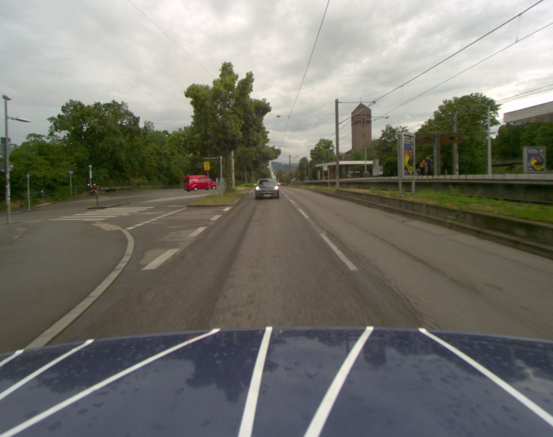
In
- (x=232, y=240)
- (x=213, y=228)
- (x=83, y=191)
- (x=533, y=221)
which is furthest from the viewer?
(x=83, y=191)

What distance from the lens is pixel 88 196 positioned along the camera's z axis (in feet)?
110

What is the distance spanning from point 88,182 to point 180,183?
1446 inches

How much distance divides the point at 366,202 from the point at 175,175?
58.9 m

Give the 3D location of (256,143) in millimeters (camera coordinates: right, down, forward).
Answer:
(-1963, -7006, 26919)

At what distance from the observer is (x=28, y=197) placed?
81.5ft

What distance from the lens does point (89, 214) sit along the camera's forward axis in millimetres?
17989

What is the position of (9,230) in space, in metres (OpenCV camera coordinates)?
(-10.60, 0.46, 11.69)

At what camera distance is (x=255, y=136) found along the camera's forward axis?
24971 mm

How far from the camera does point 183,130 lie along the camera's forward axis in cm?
2390

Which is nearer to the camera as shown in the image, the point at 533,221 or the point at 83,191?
the point at 533,221

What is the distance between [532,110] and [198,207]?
1602cm

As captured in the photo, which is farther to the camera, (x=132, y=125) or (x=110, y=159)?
(x=132, y=125)

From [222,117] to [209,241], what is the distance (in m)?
18.9

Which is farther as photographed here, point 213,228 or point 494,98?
point 494,98

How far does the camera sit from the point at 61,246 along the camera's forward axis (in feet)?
26.2

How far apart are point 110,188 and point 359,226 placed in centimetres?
3979

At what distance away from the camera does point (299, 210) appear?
13.9 m

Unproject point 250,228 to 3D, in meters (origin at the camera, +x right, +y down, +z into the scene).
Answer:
(-0.86, 0.30, 9.80)

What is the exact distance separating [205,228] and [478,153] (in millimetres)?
56370

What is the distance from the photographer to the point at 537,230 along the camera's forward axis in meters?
5.84

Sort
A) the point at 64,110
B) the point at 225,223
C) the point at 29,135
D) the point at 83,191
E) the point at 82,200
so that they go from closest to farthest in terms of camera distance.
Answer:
the point at 225,223 → the point at 82,200 → the point at 83,191 → the point at 64,110 → the point at 29,135

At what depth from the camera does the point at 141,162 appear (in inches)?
1800
